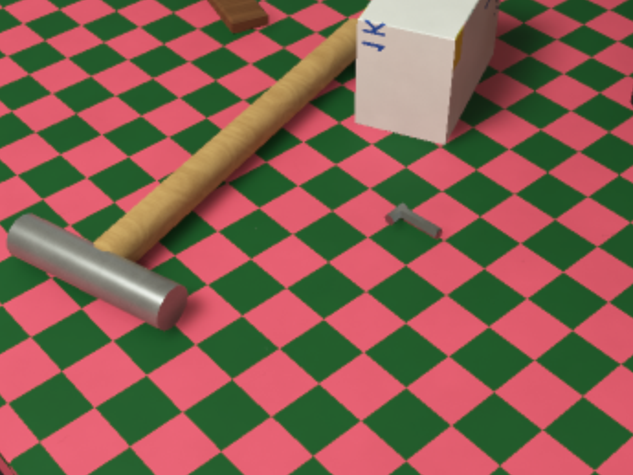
- What distance separates the box located at [428, 39] from the camera?
[1] 64.7 centimetres
[2] 95.2 centimetres
- 1
- What distance separates the hammer located at [175, 198] from the camera?
[1] 62.2 centimetres
[2] 109.8 centimetres
- 1
- What distance separates the spot at [140, 290] from the camera?
[1] 121.0 centimetres
[2] 56.4 centimetres
[3] 26.3 centimetres
- 2
- What distance separates the spot at [455, 173] from the camera?
[1] 67.4 centimetres
[2] 120.1 centimetres
- 1
